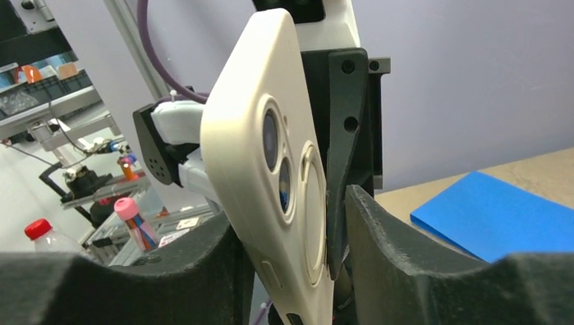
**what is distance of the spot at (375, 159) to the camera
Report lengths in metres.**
That's 0.230 m.

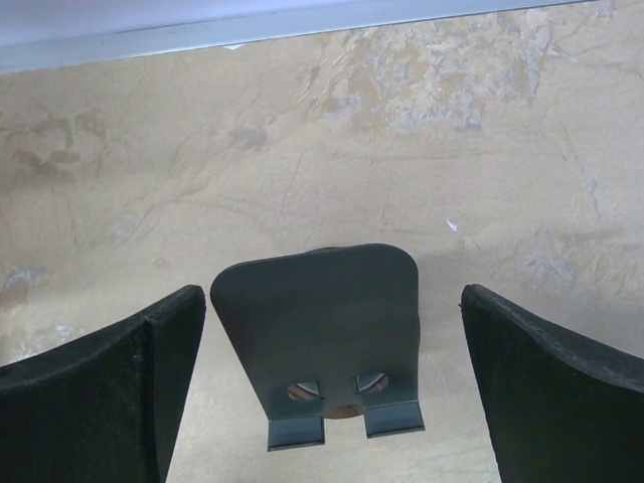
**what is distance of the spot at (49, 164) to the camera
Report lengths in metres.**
That's 0.280 m.

